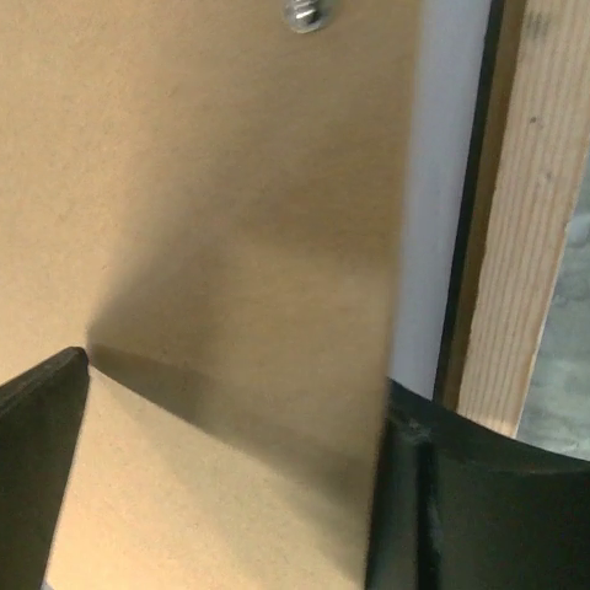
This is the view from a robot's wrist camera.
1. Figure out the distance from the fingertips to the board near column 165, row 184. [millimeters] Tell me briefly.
I'd put it at 53 mm.
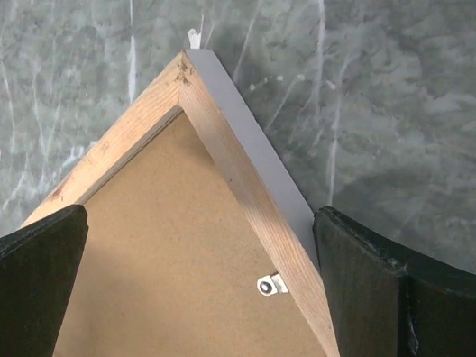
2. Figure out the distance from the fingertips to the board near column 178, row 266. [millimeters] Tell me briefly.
I'd put it at 62 mm.
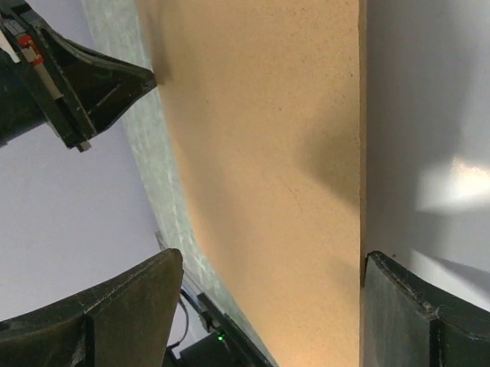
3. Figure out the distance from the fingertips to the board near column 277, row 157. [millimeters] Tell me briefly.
I'd put it at 62 mm.
